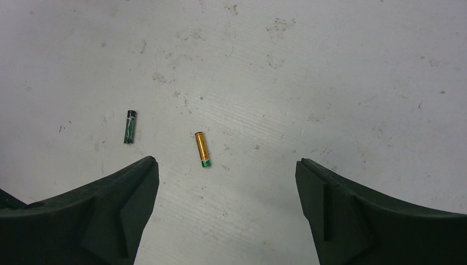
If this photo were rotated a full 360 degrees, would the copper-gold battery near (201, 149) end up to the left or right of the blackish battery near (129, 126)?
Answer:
Right.
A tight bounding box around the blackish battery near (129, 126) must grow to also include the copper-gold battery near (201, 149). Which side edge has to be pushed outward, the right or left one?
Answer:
Right.
